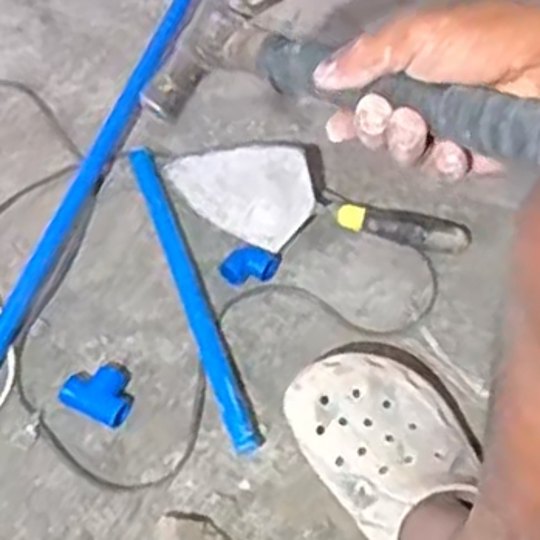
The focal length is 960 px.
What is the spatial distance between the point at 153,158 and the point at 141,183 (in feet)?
0.106

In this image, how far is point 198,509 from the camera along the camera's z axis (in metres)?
0.798

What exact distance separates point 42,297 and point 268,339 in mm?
211

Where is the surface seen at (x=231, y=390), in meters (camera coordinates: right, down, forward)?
(-0.033, 0.103, 0.830)

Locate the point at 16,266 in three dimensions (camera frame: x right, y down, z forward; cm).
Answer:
(-24.1, -0.4, 92.2)

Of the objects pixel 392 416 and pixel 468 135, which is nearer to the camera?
pixel 468 135

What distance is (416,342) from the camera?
885mm

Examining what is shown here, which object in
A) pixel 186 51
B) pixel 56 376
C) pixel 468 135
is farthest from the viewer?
pixel 56 376

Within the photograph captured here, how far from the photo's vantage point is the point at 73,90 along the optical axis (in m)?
1.042

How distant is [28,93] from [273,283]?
14.15 inches

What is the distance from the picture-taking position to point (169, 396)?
85.6 centimetres

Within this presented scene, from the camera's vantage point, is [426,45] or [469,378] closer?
[426,45]

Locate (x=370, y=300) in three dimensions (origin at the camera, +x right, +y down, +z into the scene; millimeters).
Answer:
(96, 29, 907)

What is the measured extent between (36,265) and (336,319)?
0.288 m

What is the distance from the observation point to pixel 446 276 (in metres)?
0.909

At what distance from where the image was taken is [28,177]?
0.979 meters

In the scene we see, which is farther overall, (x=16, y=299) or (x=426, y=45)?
(x=16, y=299)

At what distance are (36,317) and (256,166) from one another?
0.250 m

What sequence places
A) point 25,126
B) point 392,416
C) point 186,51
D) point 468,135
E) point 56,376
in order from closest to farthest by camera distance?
point 468,135 → point 186,51 → point 392,416 → point 56,376 → point 25,126

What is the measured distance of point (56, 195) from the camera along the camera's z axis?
3.175 ft

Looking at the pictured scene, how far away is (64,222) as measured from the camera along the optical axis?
94.7 cm

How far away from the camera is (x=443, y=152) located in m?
0.441

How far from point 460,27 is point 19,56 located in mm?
763
